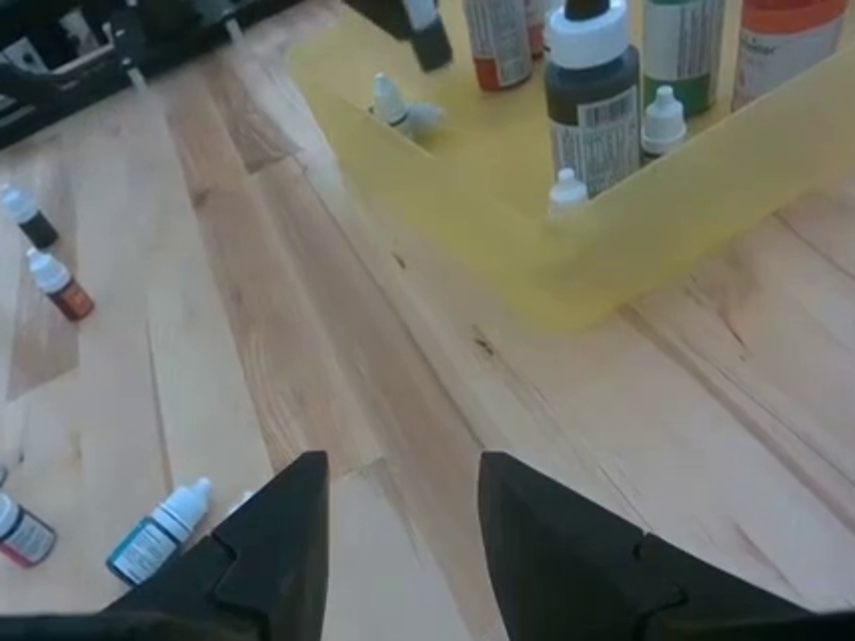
- Where should a robot be, left or right of the yellow bin at (573, 263), to pull it away from the side edge of the picture it's nearest?
(1) left (2) right
- (1)
- Drag the white cap at (587, 43) horizontally toward the nearest side edge of the frame. Which of its sides is at the back, left or right?
(1) right (2) left
- (2)
